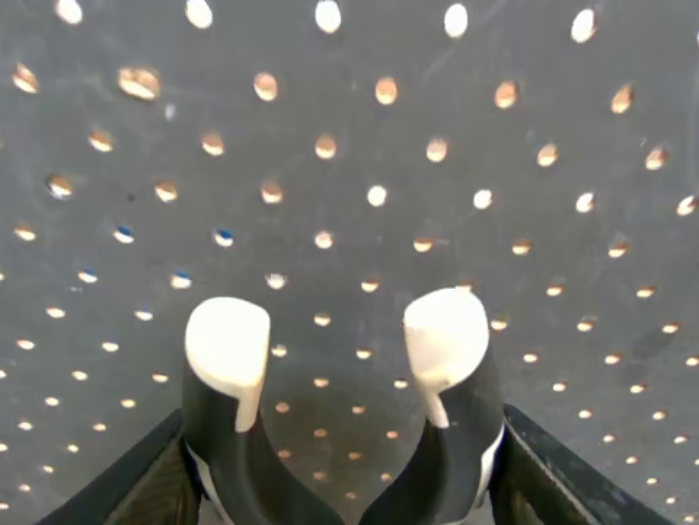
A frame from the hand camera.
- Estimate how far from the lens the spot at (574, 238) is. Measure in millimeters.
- 93 mm.
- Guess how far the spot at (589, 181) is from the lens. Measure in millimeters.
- 89 mm.
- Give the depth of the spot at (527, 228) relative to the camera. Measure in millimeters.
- 92 mm.
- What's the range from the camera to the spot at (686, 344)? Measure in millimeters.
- 110 mm.
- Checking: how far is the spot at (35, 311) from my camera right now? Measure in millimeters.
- 104 mm.
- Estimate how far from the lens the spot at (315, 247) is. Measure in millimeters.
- 92 mm.
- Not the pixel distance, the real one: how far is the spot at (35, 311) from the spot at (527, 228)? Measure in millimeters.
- 108 mm.
